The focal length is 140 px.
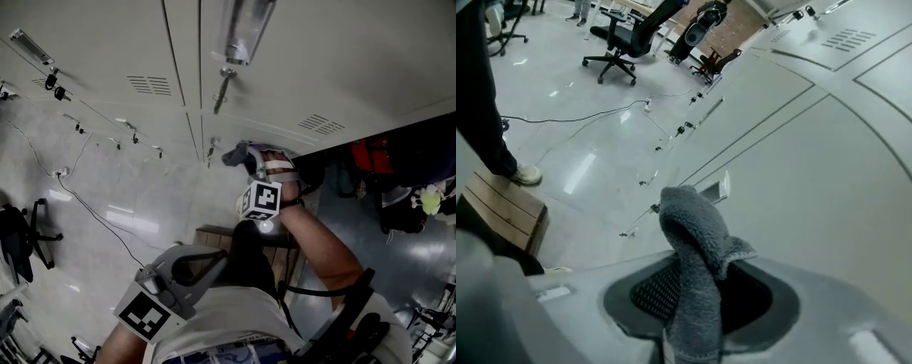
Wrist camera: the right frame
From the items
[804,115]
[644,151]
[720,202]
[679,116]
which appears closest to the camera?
[804,115]

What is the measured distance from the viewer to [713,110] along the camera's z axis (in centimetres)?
35.2

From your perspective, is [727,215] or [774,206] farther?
[727,215]

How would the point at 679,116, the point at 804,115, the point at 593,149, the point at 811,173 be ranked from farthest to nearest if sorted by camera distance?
1. the point at 679,116
2. the point at 593,149
3. the point at 804,115
4. the point at 811,173

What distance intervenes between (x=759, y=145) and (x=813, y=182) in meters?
0.08

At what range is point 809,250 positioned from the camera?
0.182ft

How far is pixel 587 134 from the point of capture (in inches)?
35.33

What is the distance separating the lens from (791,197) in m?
0.08

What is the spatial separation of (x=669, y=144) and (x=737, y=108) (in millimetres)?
551

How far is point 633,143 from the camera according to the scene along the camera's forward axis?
3.525ft

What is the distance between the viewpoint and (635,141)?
109.7 centimetres

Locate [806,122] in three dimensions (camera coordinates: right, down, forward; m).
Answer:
(0.110, -0.055, 0.089)

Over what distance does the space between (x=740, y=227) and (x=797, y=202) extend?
5.3cm

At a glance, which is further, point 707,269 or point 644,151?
point 644,151

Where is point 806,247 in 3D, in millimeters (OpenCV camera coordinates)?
(73, 41, 58)

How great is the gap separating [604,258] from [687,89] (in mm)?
2529

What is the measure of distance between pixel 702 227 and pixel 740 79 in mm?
388

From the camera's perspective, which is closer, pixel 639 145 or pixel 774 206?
pixel 774 206

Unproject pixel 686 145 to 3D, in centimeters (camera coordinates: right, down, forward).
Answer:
(0.7, -11.3, 41.2)

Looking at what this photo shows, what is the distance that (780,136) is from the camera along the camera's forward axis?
0.11m

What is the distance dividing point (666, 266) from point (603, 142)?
1.10m

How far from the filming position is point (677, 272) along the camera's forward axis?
8.6cm

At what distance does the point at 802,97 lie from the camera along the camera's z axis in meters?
0.10
